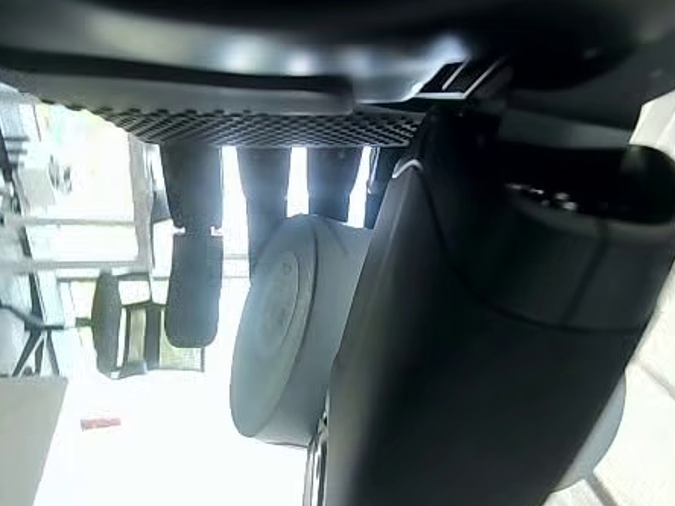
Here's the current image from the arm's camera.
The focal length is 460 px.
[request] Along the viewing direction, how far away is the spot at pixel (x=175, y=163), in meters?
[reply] 0.129 m
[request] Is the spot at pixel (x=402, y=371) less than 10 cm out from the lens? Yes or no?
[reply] yes
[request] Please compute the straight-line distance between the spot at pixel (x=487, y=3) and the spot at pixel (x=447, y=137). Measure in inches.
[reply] 0.6 in
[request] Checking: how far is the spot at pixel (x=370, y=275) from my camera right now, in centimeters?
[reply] 7.1 cm
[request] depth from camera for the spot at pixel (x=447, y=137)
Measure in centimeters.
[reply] 5.8 cm
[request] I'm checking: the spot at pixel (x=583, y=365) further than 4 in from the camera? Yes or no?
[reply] no
